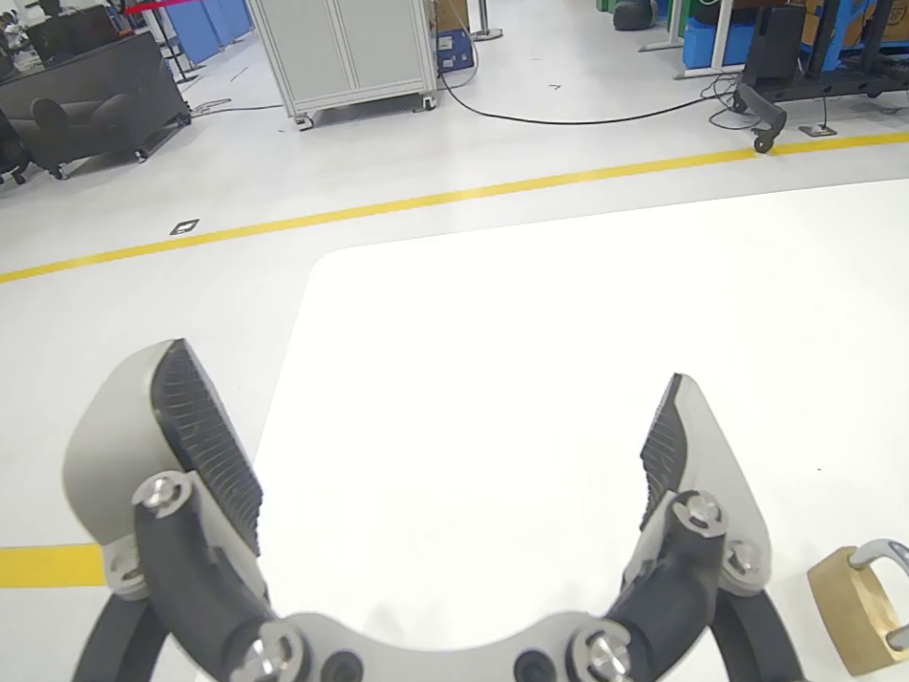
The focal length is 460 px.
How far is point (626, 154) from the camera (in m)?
2.00
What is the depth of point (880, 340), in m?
0.29
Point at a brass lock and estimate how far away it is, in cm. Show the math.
Pixel: (856, 611)
Opposite edges: (858, 548), (902, 660)
Apparent size = sqrt((902 - 858)^2 + (660 - 548)^2) = 120 px
Physical size ≈ 4.8 cm
Distance = focal length * physical size / apparent size = 460 * 4.8 / 120 = 18.4 cm
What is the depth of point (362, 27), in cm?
254.6
